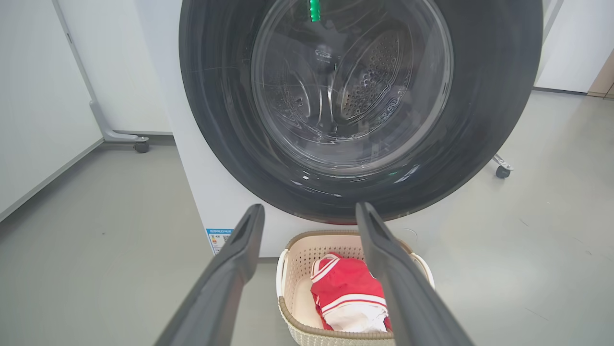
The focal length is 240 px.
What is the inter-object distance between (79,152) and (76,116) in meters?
0.128

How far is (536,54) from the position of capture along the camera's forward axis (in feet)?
0.847

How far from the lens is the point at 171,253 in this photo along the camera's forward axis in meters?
0.605

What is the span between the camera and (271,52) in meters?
0.343

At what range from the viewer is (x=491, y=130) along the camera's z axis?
0.315 meters

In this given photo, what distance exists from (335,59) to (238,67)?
14.9 centimetres

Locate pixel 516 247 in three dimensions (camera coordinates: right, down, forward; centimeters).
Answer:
(61.7, 23.2, 68.1)

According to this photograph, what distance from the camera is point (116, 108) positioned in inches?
34.07

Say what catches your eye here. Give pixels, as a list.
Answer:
- glass [350,86]

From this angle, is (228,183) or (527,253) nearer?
(228,183)

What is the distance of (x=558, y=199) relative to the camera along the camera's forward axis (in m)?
0.872

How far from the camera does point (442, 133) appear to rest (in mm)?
371

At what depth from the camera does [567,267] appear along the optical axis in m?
0.629

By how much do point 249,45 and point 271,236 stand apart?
0.387 m

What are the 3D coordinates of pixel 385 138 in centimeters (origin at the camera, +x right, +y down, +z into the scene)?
(14.0, -5.6, 42.9)

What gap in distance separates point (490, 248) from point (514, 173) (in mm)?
548

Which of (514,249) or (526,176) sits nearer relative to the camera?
(514,249)

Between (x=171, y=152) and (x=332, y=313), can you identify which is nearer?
(x=332, y=313)
